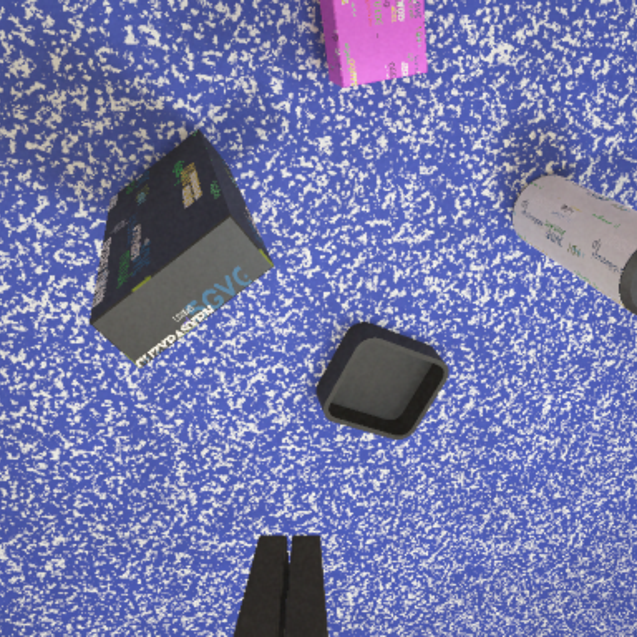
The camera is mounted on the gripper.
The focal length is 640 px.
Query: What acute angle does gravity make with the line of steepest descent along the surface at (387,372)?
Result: 90 deg
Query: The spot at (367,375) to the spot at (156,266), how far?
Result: 11 inches
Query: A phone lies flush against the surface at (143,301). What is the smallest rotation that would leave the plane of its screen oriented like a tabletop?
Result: 0 deg
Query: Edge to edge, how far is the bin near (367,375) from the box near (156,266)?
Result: 6 inches
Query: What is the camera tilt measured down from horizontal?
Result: 60 deg
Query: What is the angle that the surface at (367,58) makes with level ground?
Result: 0 deg
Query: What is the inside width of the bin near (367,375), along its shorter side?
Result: 3 inches
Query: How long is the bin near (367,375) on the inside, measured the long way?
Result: 3 inches
